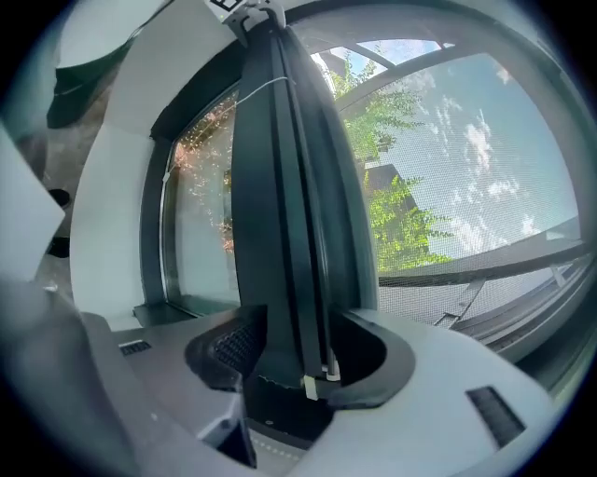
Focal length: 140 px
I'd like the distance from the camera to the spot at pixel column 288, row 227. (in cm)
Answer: Close to 10.5 cm.
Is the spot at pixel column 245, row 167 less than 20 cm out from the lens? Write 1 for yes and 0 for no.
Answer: 1
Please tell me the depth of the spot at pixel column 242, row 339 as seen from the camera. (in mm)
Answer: The camera is 72 mm from the spot at pixel column 242, row 339.
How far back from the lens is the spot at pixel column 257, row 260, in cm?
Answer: Estimated at 12.3 cm.
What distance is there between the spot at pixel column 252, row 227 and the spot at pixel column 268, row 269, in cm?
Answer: About 4.1 cm, straight-line.
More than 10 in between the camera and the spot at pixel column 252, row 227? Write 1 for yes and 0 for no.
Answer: 0
